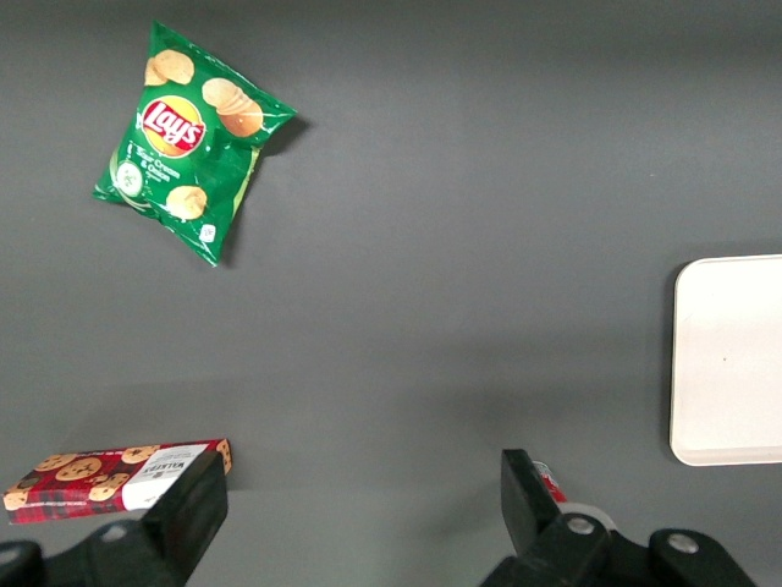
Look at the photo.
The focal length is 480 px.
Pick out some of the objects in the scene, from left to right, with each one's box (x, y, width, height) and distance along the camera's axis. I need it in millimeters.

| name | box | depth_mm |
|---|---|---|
| red cookie box | [4, 439, 228, 84] | 556 |
| green chip bag | [94, 22, 202, 243] | 487 |
| white plastic tray | [671, 254, 111, 212] | 593 |

